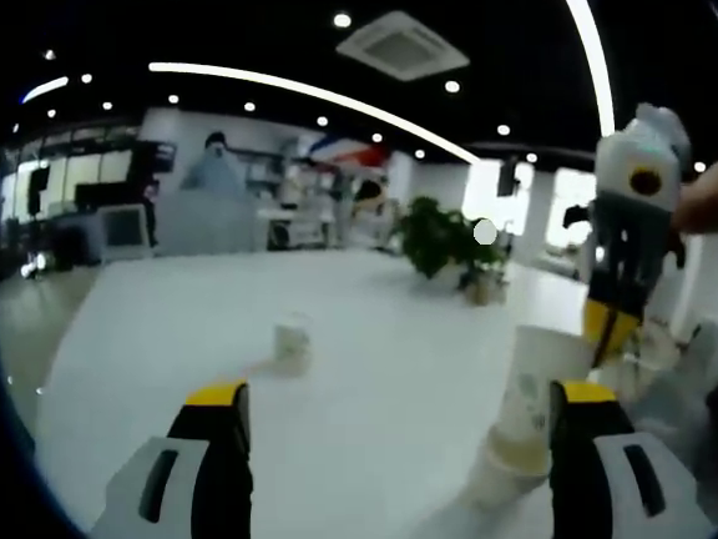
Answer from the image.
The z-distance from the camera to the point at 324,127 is 519.6 cm.
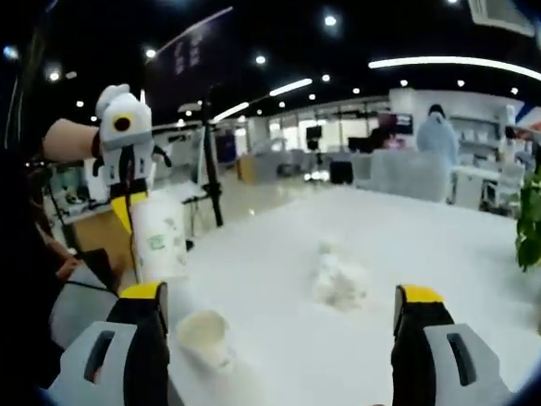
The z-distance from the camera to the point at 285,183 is 507.4 cm.
